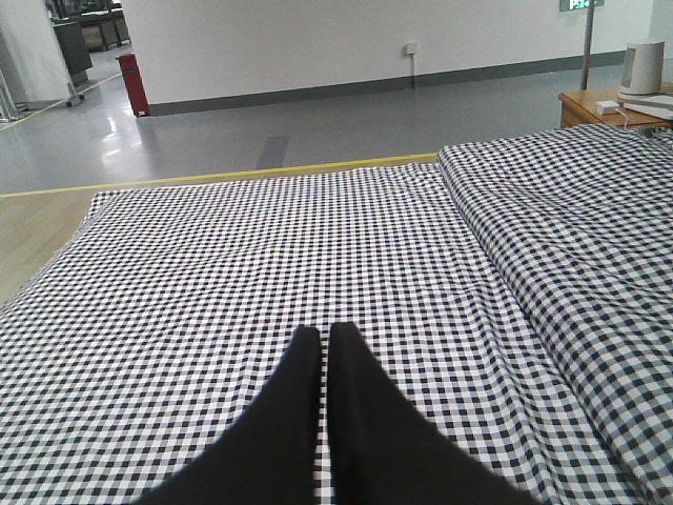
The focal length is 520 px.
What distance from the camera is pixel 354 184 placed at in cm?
141.9

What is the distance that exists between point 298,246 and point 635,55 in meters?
1.23

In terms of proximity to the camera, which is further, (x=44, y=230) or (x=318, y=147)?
(x=318, y=147)

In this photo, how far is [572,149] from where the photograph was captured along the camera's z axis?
1223 mm

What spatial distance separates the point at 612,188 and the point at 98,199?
1.35m

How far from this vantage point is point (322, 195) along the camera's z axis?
4.546 feet

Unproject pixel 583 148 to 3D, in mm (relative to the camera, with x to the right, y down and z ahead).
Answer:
(614, -196, 1242)

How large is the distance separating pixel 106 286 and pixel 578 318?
0.88m

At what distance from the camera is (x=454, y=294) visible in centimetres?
90.7

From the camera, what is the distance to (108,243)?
128.1 centimetres

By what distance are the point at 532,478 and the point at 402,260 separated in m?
0.51

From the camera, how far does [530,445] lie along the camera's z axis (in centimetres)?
60.3

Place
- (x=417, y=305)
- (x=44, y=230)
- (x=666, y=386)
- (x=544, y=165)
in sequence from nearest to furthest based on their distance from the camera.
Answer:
(x=666, y=386) → (x=417, y=305) → (x=544, y=165) → (x=44, y=230)

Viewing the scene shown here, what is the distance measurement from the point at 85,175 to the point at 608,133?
314.7 centimetres

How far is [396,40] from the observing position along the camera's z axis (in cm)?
430.2

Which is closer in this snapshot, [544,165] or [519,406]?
[519,406]

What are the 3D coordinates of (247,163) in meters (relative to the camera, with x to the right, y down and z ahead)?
(-0.474, -0.424, 3.257)

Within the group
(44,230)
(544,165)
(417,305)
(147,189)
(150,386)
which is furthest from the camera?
(44,230)

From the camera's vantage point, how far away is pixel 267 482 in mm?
62

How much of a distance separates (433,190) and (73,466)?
3.149 feet

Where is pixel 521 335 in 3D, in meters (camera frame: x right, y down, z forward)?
(0.297, 0.156, 0.789)

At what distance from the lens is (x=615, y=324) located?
67.0cm

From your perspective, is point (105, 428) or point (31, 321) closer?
point (105, 428)
